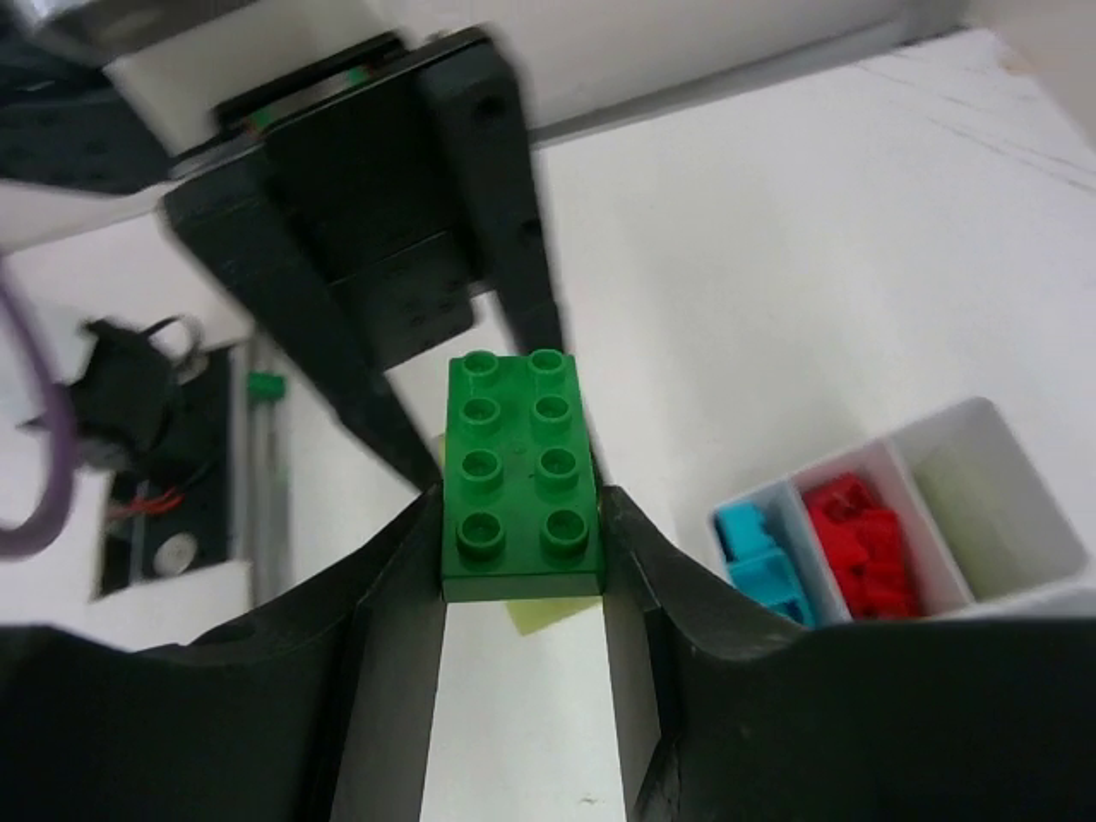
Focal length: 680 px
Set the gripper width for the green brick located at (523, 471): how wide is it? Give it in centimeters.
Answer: 3.1
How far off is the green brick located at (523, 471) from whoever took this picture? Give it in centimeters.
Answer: 14.3
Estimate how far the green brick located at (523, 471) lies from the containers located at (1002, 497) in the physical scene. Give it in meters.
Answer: 0.306
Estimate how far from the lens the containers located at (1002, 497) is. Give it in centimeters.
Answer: 33.8
